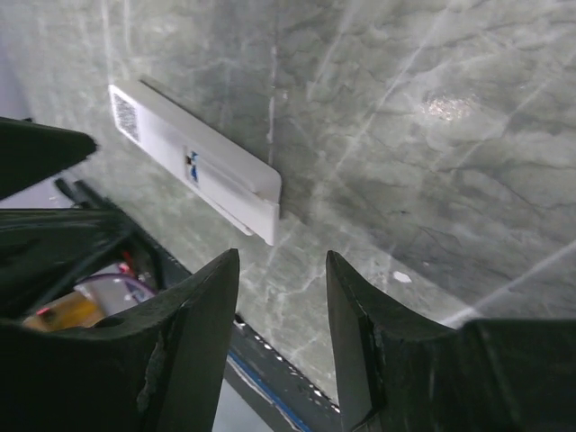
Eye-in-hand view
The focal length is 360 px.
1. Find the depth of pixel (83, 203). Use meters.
0.467m
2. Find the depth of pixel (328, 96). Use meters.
0.145m
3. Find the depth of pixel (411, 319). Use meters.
0.077m
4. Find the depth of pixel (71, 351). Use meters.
0.044m
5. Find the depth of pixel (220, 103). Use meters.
0.196m
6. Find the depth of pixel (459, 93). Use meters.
0.111m
